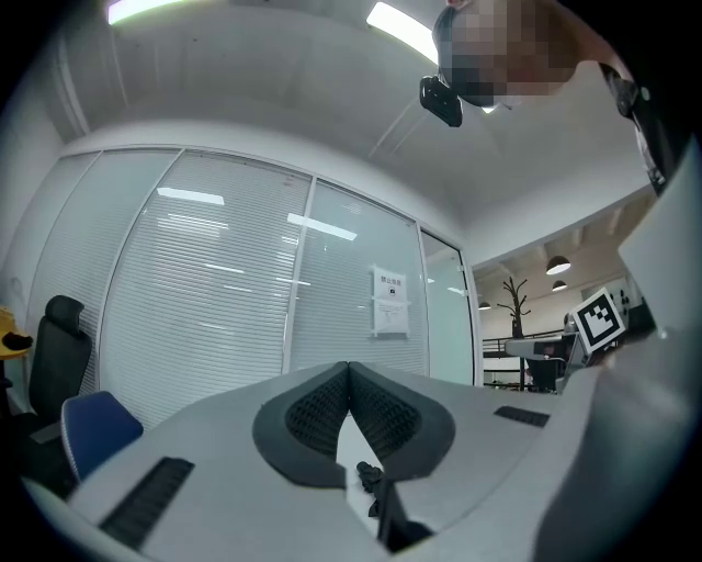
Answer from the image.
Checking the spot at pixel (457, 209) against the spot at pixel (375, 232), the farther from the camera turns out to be the spot at pixel (457, 209).
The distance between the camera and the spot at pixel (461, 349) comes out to 1.5 m.
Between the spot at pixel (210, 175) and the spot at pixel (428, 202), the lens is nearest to the spot at pixel (210, 175).
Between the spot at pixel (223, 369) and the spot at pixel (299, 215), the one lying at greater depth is the spot at pixel (299, 215).
